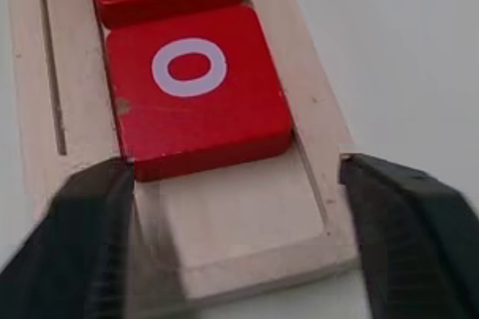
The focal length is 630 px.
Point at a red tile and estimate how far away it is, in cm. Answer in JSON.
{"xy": [196, 93], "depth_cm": 11.7}
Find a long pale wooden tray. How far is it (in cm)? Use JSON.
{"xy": [253, 228], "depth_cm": 11.2}
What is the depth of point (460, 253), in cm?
6.7
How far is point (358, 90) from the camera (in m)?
0.130
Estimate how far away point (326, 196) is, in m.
0.114
